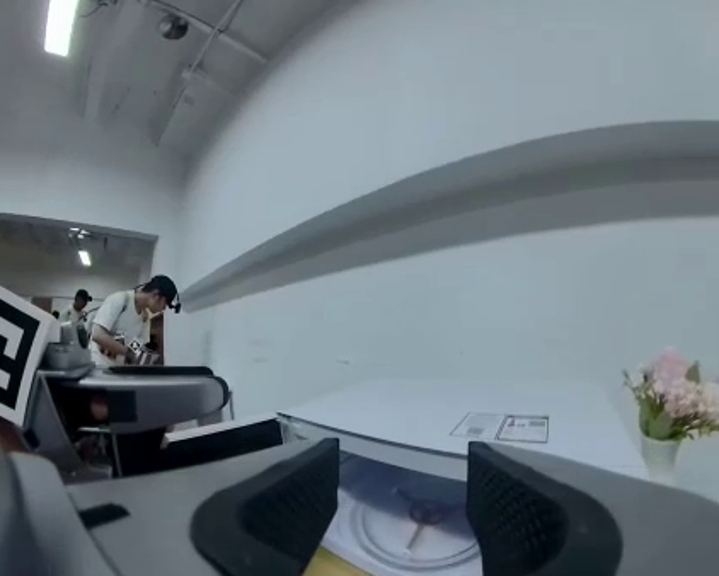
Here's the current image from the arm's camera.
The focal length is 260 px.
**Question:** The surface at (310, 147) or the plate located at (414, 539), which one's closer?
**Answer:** the plate located at (414, 539)

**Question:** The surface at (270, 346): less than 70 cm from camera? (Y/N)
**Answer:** N

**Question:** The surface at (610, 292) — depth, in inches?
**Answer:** approximately 16.7 in

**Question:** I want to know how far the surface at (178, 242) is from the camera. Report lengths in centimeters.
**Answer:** approximately 245.0 cm

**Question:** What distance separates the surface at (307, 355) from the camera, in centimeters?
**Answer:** approximately 108.8 cm

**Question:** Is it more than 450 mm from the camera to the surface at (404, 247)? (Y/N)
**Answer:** Y

